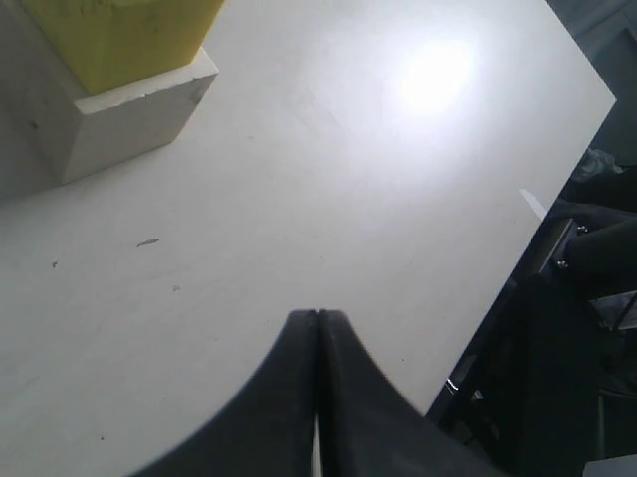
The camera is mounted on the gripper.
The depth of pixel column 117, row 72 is 22 centimeters.
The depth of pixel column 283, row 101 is 40 centimeters.
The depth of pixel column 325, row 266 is 36 centimeters.
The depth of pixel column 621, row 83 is 227 centimeters.
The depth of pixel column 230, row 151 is 35 centimeters.
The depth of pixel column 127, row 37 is 20 centimeters.
